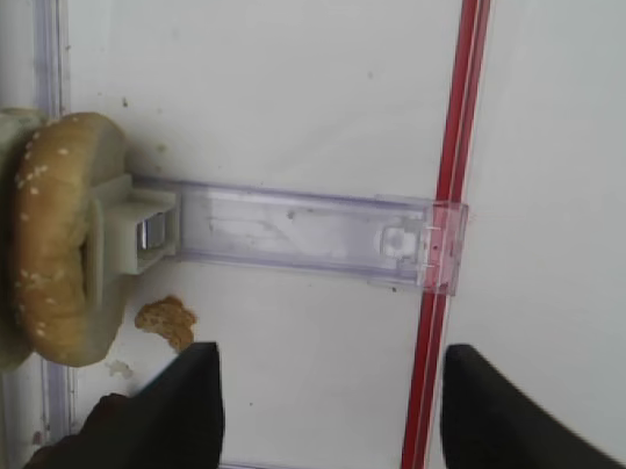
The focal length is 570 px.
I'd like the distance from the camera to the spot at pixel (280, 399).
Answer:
~25.7 cm
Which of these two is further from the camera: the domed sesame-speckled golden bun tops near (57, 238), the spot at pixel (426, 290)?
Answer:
the spot at pixel (426, 290)
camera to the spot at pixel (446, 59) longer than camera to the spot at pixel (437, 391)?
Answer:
nope
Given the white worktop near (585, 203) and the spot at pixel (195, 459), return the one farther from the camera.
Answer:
the white worktop near (585, 203)
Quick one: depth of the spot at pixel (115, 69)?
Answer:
~22.8 cm
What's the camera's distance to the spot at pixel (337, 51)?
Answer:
~21.7 cm
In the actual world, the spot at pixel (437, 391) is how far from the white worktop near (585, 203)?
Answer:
~10.1 cm
